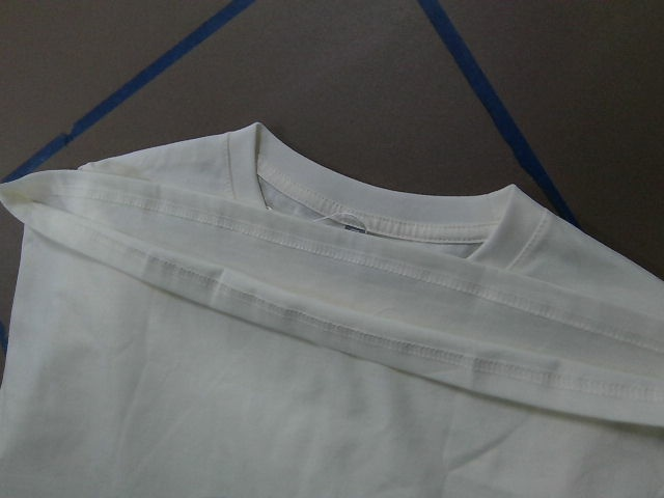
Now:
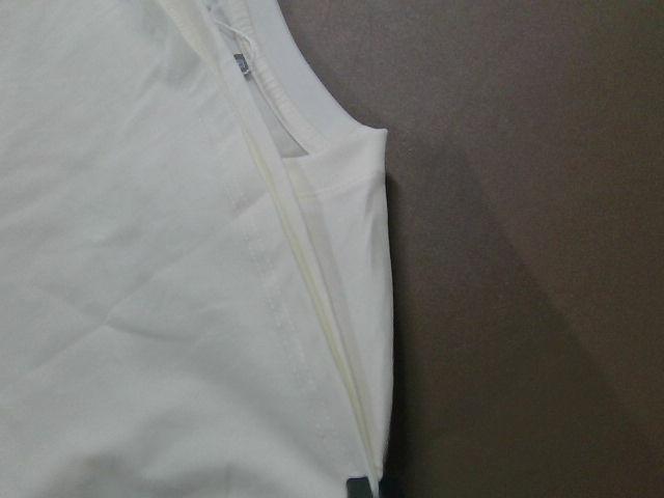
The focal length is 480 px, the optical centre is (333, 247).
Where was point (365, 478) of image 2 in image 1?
out of view
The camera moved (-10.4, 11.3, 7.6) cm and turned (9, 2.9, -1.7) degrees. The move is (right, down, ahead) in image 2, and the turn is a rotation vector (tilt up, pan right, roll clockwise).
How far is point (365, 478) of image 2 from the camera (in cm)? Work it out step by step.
In image 1: out of view, so can't triangulate
Depth by eye ≈ 17.5 cm
